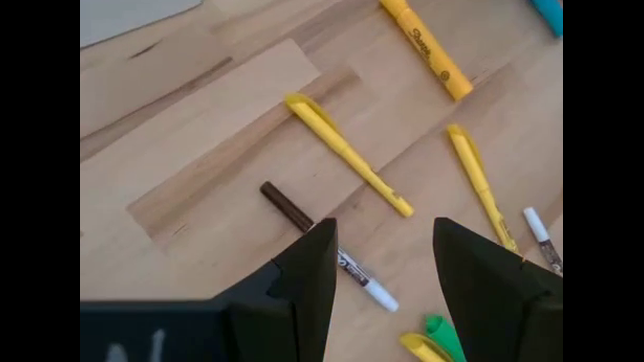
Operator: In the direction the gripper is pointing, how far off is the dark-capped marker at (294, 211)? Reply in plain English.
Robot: The dark-capped marker at (294, 211): 13.0 cm.
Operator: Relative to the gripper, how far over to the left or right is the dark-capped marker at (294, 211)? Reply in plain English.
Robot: For the dark-capped marker at (294, 211): 5.7 cm to the left.
